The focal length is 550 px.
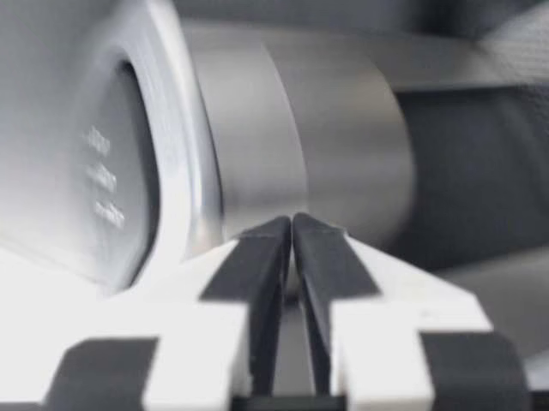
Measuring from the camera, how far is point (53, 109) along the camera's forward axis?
386 mm

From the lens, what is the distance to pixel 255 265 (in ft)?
0.28

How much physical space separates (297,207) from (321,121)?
32mm

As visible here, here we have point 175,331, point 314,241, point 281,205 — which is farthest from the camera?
point 281,205

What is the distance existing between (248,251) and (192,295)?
2.0cm

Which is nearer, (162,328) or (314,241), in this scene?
(162,328)

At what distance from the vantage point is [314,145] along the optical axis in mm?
188

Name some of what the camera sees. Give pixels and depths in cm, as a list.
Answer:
- coffee machine (325, 145): 19.0 cm

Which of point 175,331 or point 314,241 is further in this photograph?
point 314,241

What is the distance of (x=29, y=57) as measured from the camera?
364 millimetres

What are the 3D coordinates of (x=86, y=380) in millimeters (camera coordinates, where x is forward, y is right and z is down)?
(54, -20, 18)

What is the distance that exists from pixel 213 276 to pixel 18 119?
356 millimetres

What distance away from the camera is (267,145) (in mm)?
180

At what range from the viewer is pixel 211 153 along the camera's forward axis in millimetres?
168

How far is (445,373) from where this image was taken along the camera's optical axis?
0.05m

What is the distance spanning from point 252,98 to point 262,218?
41 millimetres

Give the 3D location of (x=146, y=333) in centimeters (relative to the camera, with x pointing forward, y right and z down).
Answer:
(6.2, -1.6, 1.5)

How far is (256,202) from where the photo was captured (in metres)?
0.18
